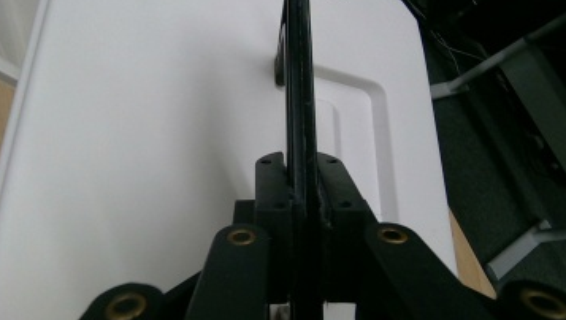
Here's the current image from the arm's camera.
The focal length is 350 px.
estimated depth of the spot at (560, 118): 138 centimetres
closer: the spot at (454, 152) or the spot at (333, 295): the spot at (333, 295)
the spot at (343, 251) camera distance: 8 centimetres
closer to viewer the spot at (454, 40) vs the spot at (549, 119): the spot at (549, 119)
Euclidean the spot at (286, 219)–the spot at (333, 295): 2 centimetres
